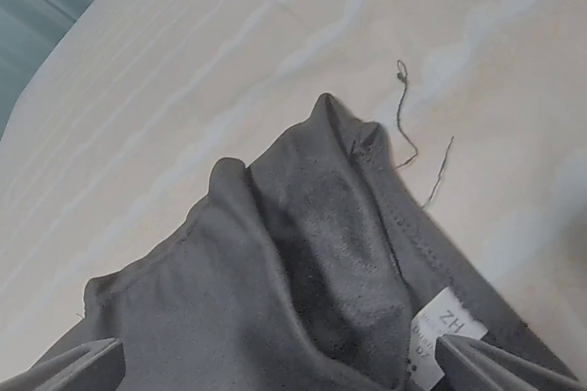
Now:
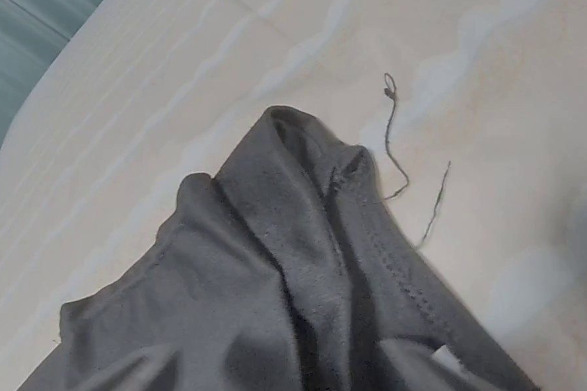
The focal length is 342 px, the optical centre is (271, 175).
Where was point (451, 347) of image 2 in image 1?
[452, 289]
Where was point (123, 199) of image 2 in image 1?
[146, 171]
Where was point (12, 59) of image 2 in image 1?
[17, 38]
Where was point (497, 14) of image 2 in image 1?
[498, 11]
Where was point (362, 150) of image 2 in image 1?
[377, 126]
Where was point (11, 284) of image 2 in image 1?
[25, 255]
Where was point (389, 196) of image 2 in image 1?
[401, 164]
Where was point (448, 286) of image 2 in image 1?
[450, 239]
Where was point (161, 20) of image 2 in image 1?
[177, 2]
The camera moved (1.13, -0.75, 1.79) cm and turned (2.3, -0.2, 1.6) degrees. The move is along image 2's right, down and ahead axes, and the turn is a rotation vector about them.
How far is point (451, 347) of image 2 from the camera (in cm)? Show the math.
Match in image 1: (452, 289)
Lens distortion: too large to triangulate
Depth by eye: about 8.1 cm
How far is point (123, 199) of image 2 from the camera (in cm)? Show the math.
Match in image 1: (146, 171)
Lens distortion: too large to triangulate
Depth by eye: about 22.9 cm
